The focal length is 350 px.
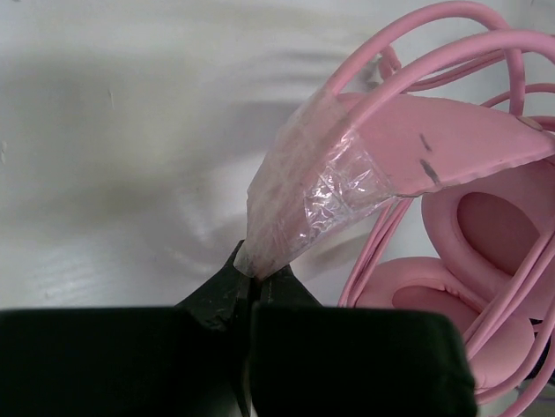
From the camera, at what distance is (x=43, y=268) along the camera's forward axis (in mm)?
161

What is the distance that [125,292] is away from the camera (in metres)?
0.188

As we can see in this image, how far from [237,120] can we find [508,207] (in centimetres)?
15.2

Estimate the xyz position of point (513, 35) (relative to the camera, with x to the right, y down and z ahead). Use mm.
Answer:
(74, -54, 108)

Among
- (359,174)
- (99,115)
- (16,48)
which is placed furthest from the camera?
(99,115)

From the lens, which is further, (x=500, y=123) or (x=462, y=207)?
(x=462, y=207)

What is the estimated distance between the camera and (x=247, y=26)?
199mm

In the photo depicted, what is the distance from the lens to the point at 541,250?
0.512 feet

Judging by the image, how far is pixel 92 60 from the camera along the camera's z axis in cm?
15.6

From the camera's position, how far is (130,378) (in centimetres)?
3.0

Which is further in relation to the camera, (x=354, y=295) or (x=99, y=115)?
(x=354, y=295)

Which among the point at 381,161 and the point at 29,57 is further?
the point at 29,57

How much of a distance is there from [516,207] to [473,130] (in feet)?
0.248

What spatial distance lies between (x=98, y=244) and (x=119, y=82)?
81 millimetres

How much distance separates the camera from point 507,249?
184 mm

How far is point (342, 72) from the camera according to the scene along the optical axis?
0.353ft

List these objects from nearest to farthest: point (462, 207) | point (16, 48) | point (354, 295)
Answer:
point (16, 48), point (462, 207), point (354, 295)

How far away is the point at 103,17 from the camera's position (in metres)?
0.155

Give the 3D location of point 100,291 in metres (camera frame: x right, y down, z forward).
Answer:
(-0.093, 0.043, 0.179)

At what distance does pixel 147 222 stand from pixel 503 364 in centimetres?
20.4

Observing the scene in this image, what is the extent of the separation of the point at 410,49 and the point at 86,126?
264 mm

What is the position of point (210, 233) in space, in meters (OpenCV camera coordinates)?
(-0.041, 0.015, 0.213)
